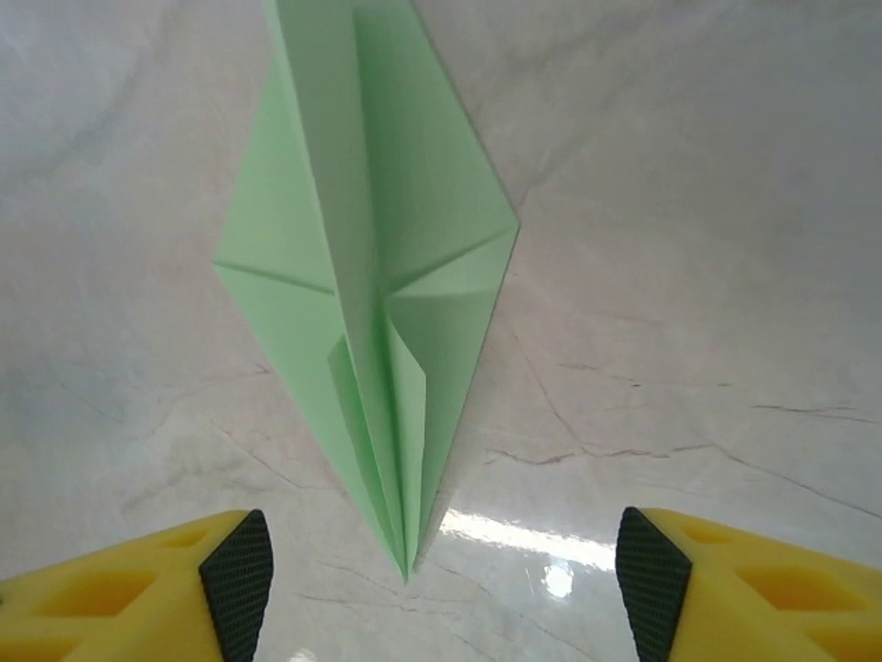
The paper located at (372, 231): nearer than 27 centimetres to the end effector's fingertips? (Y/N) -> Y.
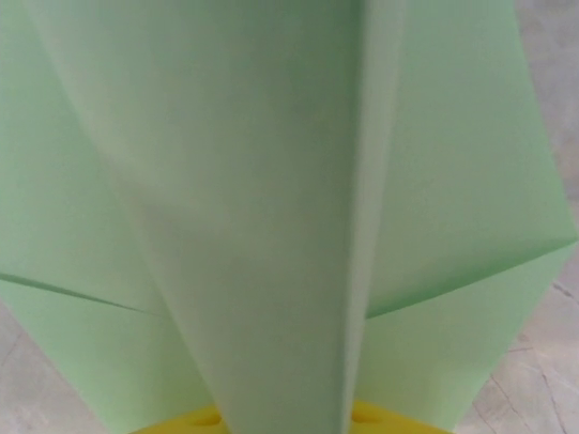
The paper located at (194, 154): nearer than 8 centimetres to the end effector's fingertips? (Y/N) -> Y.
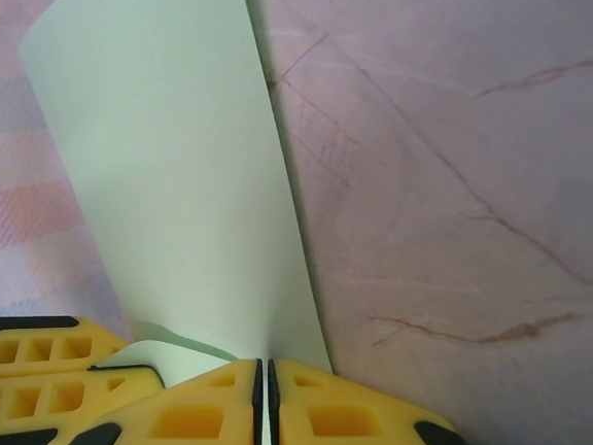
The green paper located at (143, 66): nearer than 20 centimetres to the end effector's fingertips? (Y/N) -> Y.
